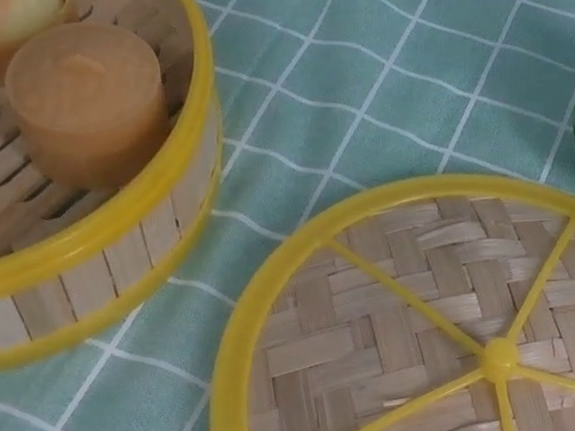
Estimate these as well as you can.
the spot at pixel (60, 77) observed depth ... 17 inches
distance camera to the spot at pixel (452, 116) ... 20 inches
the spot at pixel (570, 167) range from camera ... 19 inches
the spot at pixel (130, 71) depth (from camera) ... 17 inches
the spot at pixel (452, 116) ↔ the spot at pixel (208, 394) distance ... 7 inches
